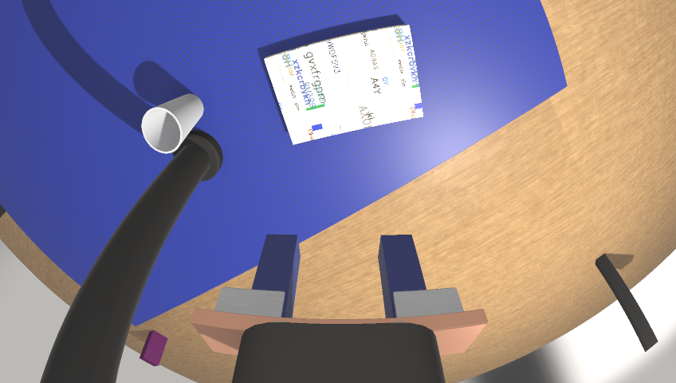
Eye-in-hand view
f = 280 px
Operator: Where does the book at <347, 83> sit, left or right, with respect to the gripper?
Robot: Should be right.
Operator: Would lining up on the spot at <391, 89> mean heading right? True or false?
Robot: true
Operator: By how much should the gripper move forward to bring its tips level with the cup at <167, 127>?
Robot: Around 26.5 centimeters forward.
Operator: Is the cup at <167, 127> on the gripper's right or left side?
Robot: For the cup at <167, 127>, it's left.
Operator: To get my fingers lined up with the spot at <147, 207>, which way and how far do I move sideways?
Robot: Should be 22.0 centimeters to the left.
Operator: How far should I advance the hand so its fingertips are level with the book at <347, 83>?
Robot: Something like 29.2 centimeters.
